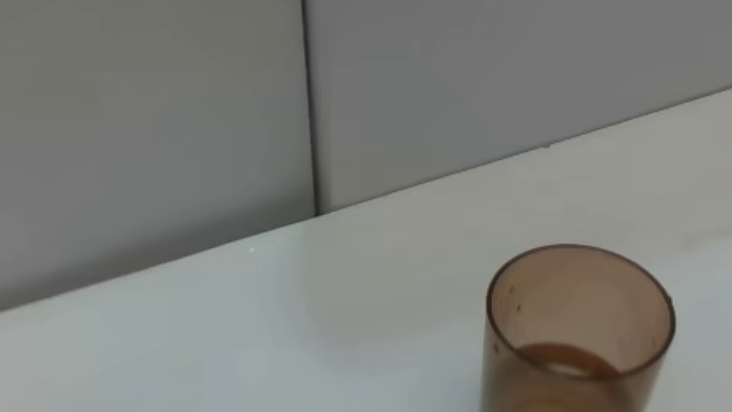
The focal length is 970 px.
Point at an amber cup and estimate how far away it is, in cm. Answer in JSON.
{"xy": [582, 324], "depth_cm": 41.4}
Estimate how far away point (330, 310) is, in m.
0.477
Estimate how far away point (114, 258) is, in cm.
53.4
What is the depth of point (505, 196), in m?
0.539
